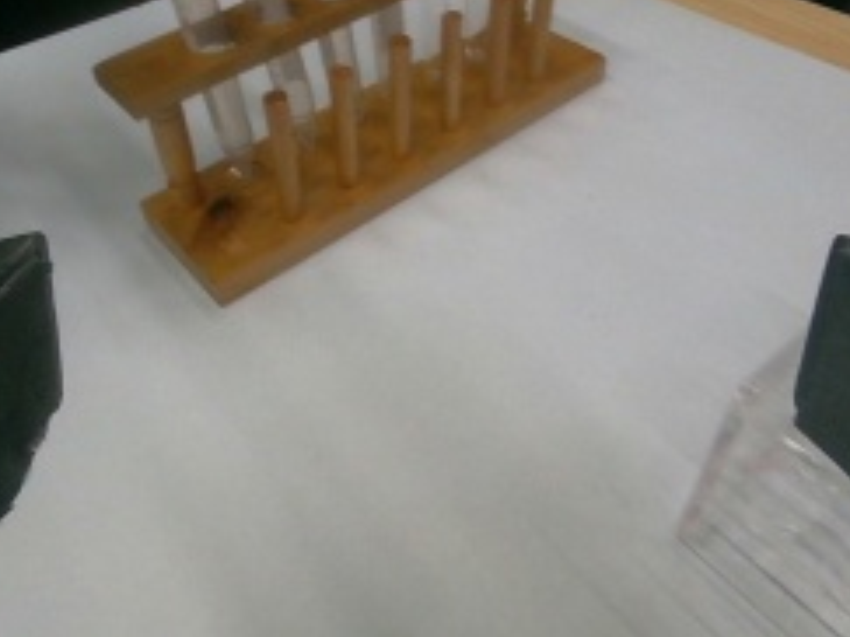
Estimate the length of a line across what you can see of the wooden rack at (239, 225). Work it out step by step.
Actual size ≈ 19.2 cm
Edge pixels: (168, 180), (550, 24)
Size in pixels = sqrt((550 - 168)^2 + (180 - 24)^2) = 413 px
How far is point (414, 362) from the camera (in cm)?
27.8
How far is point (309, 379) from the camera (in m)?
0.276
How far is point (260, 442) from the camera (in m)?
0.258
